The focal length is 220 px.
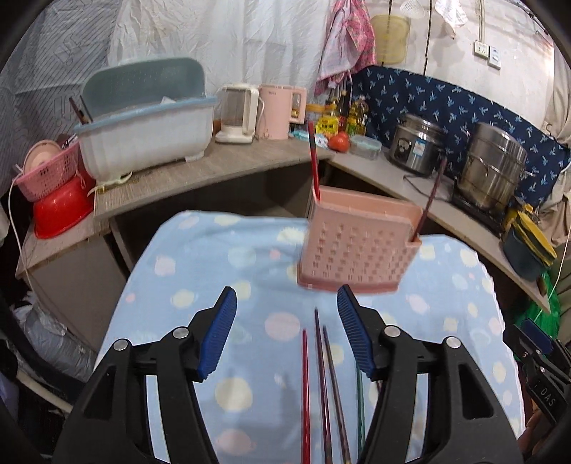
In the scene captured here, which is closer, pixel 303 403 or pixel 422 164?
pixel 303 403

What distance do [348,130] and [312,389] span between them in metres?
1.141

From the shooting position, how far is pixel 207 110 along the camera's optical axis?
0.494m

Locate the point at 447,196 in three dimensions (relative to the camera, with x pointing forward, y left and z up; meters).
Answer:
(0.738, -0.683, 0.151)

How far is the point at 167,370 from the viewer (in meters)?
0.054

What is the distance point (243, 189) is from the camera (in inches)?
43.60

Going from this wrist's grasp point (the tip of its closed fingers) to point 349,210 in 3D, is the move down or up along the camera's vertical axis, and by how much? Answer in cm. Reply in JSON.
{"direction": "up", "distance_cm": 6.1}

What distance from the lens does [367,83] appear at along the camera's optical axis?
3.492 ft

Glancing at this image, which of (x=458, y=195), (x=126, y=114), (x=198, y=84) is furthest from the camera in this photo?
(x=458, y=195)

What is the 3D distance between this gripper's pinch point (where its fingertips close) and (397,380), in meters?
0.089

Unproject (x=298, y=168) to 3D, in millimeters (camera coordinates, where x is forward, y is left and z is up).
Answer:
(911, -54, 271)

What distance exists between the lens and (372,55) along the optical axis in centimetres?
93.0

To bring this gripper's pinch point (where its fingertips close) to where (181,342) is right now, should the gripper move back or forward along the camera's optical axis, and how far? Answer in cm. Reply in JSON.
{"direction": "back", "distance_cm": 6.3}

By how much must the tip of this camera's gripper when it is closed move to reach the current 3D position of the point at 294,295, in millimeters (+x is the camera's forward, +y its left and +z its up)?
(197, -14, -63)

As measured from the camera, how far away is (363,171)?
0.760 meters

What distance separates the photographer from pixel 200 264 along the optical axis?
35.0 cm

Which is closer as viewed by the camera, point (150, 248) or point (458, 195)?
point (150, 248)

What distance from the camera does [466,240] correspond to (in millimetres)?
504

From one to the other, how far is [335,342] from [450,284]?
11.43 inches

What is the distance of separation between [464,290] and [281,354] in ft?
1.286

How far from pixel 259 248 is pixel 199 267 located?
109 mm

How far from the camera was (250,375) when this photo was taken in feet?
0.735

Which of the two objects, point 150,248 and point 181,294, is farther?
point 150,248

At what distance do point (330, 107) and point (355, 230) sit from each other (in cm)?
91.6

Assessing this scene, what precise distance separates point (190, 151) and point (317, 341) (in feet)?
1.837

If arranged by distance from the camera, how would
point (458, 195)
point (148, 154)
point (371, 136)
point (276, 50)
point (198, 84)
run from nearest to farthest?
point (148, 154) → point (198, 84) → point (458, 195) → point (276, 50) → point (371, 136)

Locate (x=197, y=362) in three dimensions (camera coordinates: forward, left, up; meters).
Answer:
(0.063, 0.031, -0.046)
